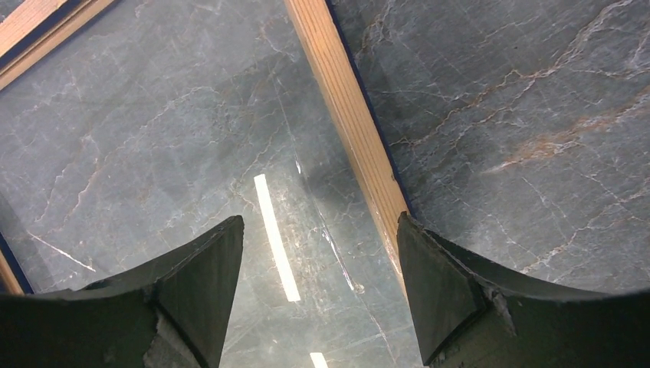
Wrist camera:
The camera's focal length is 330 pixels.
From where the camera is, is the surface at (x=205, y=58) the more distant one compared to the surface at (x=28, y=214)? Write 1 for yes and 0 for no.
0
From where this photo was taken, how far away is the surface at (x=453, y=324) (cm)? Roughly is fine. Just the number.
9
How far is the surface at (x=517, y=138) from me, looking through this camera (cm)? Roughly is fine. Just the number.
15
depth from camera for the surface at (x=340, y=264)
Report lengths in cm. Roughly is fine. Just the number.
19
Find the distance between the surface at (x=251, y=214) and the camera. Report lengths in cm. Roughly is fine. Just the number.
20
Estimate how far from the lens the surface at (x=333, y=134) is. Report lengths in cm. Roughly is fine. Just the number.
17
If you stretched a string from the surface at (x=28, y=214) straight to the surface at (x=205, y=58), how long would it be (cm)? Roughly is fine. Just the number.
20
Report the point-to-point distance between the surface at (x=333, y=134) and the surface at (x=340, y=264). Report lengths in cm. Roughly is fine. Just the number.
7
